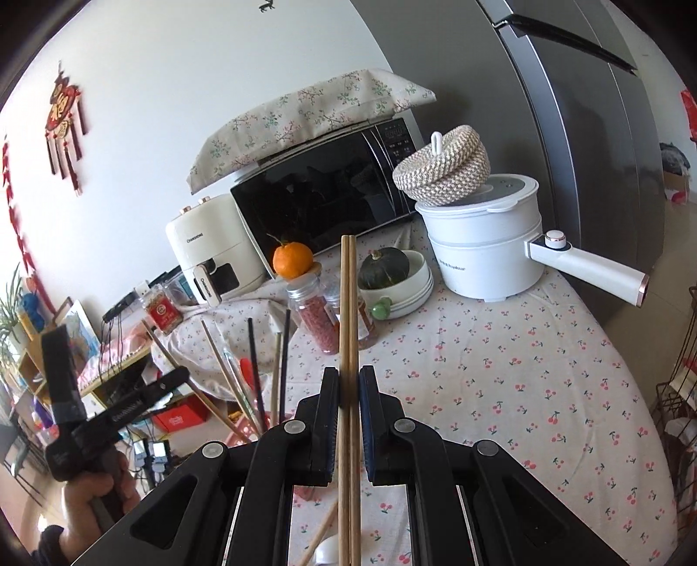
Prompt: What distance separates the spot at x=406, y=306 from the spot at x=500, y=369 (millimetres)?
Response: The distance is about 208 millimetres.

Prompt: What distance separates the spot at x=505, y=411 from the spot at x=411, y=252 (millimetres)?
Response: The distance is about 368 millimetres.

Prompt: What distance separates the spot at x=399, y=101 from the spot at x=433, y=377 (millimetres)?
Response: The distance is about 575 millimetres.

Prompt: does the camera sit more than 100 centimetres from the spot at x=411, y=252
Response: no

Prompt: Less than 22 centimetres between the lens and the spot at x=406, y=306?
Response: no

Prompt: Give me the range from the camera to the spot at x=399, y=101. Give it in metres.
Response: Maybe 0.469 metres.

